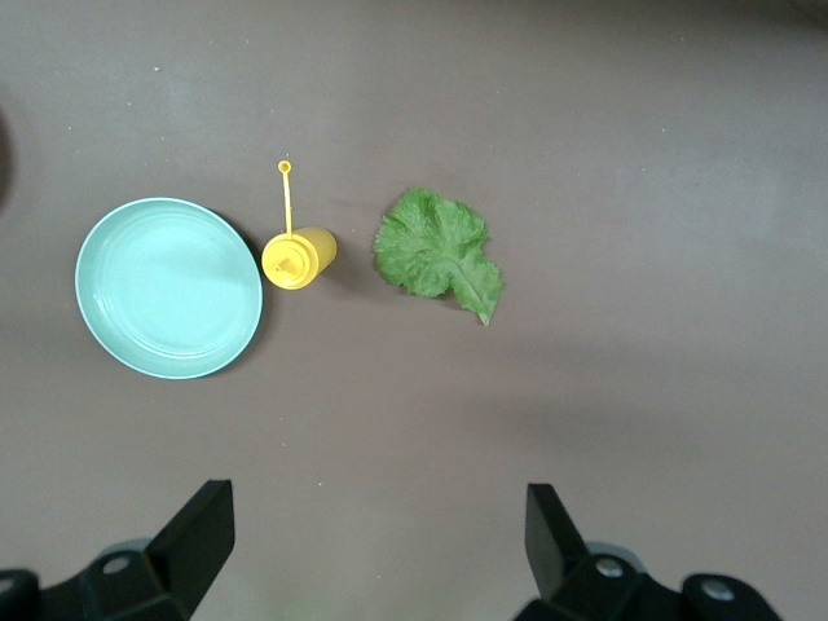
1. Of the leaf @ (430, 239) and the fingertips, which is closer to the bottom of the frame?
The fingertips.
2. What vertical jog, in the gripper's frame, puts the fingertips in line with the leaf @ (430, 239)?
3.7 inches up.
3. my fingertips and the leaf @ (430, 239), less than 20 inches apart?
Yes.
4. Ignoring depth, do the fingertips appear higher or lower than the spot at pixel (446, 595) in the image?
Higher.
